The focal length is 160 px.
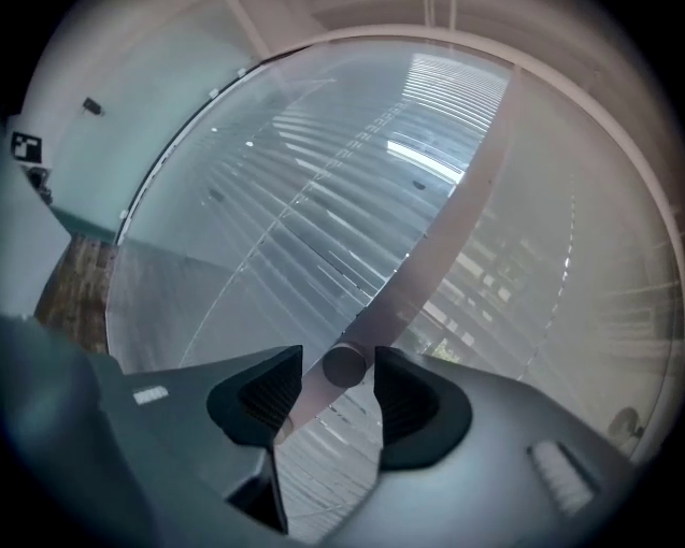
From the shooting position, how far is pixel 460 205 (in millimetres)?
101

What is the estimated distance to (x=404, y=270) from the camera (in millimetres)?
103

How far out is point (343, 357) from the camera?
9.8 centimetres

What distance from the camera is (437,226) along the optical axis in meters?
0.103
